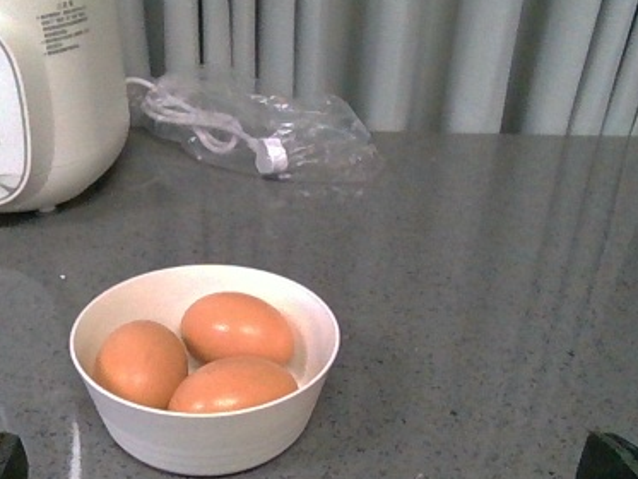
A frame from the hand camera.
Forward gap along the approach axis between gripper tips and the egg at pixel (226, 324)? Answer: About 19.8 centimetres.
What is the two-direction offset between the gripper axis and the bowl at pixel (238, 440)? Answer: Left by 0.7 centimetres, down by 11.2 centimetres.
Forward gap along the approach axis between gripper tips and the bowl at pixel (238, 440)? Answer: About 12.8 centimetres.
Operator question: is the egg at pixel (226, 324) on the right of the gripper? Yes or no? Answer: No.
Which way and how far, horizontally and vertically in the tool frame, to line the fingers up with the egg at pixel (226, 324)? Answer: Left by 1.2 centimetres, down by 10.2 centimetres.
